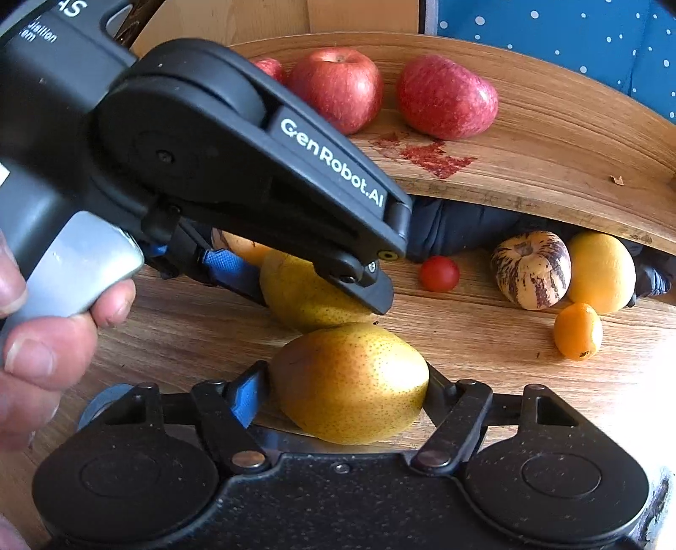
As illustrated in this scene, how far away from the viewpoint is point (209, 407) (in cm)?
7.5

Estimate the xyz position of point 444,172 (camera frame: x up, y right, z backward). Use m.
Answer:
(0.068, 0.058, -0.164)

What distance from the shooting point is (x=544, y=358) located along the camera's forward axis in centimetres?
15.9

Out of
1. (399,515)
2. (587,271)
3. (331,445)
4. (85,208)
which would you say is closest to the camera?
(399,515)

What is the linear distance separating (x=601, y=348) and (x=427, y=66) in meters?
0.215

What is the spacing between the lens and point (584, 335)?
0.139 metres

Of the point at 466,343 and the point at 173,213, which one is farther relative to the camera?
the point at 466,343

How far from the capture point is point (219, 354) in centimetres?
17.3

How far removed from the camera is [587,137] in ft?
0.599

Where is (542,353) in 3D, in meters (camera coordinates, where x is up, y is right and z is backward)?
(-0.037, 0.122, -0.161)

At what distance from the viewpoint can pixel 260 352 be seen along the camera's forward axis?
17.4 centimetres

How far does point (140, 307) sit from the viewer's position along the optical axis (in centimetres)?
19.7

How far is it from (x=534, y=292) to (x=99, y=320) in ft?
0.650

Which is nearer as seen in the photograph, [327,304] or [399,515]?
[399,515]

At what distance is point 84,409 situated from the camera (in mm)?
145

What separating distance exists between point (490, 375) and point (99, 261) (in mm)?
182

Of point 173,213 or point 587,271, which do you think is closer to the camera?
point 173,213

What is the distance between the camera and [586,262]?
15.3 centimetres

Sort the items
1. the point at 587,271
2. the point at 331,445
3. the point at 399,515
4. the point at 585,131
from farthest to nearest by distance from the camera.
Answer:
1. the point at 585,131
2. the point at 587,271
3. the point at 331,445
4. the point at 399,515

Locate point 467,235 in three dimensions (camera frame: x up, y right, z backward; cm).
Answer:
(3.6, 8.1, -19.1)

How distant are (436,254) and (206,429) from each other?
177 mm

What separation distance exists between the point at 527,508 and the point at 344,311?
11.3 cm

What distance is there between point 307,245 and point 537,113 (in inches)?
9.00
